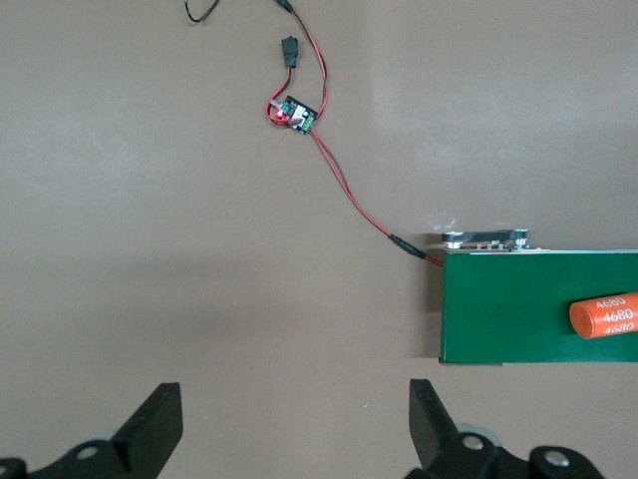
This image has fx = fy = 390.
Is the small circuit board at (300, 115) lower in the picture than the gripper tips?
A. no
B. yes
A
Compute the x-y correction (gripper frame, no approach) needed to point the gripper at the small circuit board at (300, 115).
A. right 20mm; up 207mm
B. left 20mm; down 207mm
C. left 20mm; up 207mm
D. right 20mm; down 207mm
C
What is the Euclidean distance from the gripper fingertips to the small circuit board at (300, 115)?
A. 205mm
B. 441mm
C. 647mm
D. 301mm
B
